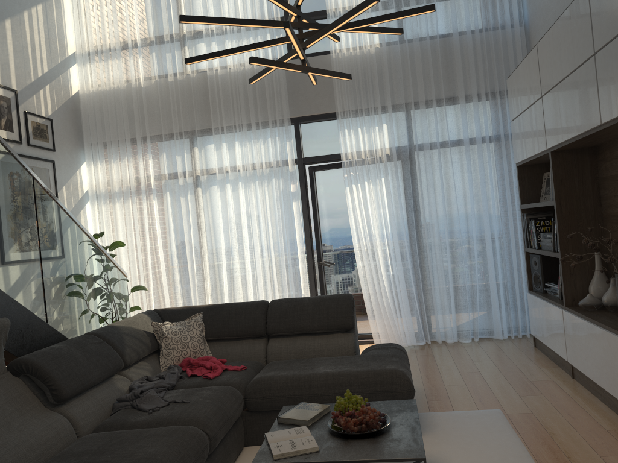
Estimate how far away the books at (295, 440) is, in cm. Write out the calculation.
Opposite edges: (269, 446), (314, 437)
True span ≈ 19.9 cm
Span in pixels = √((314 - 269)² + (446 - 437)²) = 46 px
Focal length ≈ 540 px
Depth = focal length · true span / span in pixels = 540 · 19.9 / 46 = 233.6 cm
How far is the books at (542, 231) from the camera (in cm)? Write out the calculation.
Opposite edges: (547, 216), (547, 250)
True span ≈ 29.6 cm
Span in pixels = 250 - 216 = 34 px
Depth = focal length · true span / span in pixels = 540 · 29.6 / 34 = 470.1 cm
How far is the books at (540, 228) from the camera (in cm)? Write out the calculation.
Opposite edges: (540, 216), (540, 249)
True span ≈ 28.8 cm
Span in pixels = 249 - 216 = 33 px
Depth = focal length · true span / span in pixels = 540 · 28.8 / 33 = 471.3 cm
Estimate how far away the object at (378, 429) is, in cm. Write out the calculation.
Opposite edges: (327, 425), (391, 421)
True span ≈ 29.4 cm
Span in pixels = √((391 - 327)² + (425 - 421)²) = 64 px
Depth = focal length · true span / span in pixels = 540 · 29.4 / 64 = 248.1 cm
